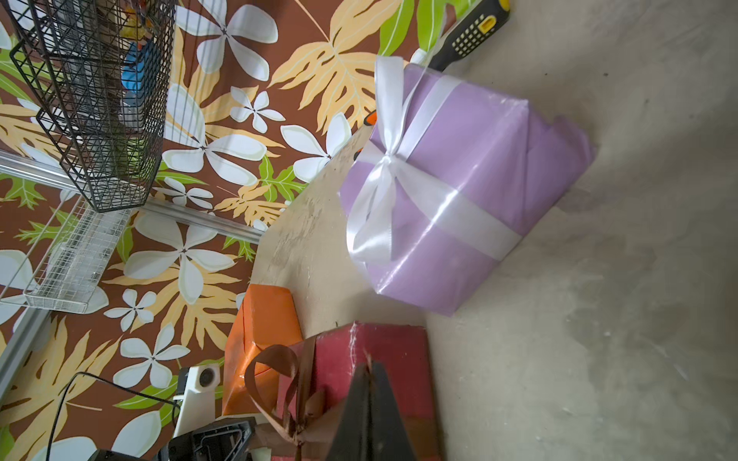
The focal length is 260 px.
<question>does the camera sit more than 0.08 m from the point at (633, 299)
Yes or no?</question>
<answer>yes</answer>
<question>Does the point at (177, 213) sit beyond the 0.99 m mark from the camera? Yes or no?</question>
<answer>no</answer>
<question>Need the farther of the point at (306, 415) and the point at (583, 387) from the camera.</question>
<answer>the point at (306, 415)</answer>
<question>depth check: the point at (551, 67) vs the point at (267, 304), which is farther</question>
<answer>the point at (267, 304)</answer>
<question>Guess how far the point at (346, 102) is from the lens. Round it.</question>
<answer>0.47 m</answer>
